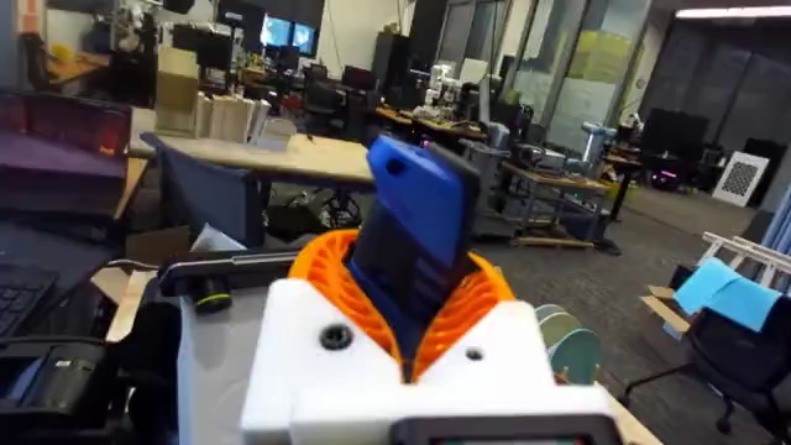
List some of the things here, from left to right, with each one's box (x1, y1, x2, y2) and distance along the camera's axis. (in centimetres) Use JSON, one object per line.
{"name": "black keyboard", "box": [0, 265, 58, 337], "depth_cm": 60.3}
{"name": "black office chair", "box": [20, 32, 61, 93], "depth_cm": 222.5}
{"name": "wooden desk", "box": [47, 53, 110, 85], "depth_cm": 337.1}
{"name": "wooden desk", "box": [129, 109, 373, 190], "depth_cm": 202.9}
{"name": "black office chair", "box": [141, 134, 264, 247], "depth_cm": 135.2}
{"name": "black office chair", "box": [303, 82, 340, 136], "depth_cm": 416.7}
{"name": "black monitor", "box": [341, 66, 377, 91], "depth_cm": 470.7}
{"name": "wooden desk", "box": [376, 106, 413, 125], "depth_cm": 421.0}
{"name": "wooden desk", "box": [502, 161, 608, 193], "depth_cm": 373.8}
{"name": "black office chair", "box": [619, 297, 791, 444], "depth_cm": 176.9}
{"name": "black monitor", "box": [641, 109, 708, 161], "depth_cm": 568.2}
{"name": "light blue cloth", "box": [675, 258, 781, 333], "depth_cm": 185.7}

